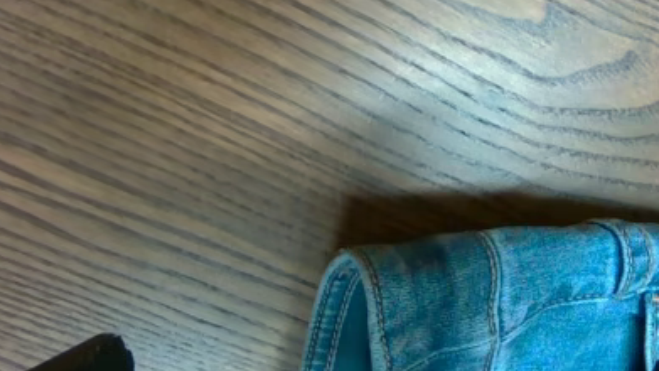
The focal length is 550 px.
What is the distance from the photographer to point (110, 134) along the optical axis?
0.193 meters

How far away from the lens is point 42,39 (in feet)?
0.613

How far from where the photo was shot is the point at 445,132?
0.195 metres

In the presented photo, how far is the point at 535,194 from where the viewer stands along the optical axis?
200 millimetres

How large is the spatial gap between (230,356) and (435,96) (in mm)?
122

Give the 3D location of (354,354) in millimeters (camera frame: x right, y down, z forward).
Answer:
(9, 54, 177)

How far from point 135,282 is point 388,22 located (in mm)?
128

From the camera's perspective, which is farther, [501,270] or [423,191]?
[423,191]

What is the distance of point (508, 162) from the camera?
0.197m

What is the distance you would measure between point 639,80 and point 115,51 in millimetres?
186

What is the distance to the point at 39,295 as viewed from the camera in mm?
204

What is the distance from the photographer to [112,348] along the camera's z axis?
9.6cm

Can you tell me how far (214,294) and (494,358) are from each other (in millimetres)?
102

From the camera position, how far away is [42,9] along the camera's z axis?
0.185 metres

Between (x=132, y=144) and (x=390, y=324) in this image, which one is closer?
(x=390, y=324)

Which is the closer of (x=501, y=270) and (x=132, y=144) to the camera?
(x=501, y=270)

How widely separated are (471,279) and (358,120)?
0.067 meters

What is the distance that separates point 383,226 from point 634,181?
9.9 cm

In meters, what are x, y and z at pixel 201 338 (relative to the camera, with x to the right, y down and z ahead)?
(-0.046, 0.056, 0.209)

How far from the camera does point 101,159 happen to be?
0.195 meters

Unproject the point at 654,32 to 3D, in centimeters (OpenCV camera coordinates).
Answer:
(12.1, -5.7, 18.8)
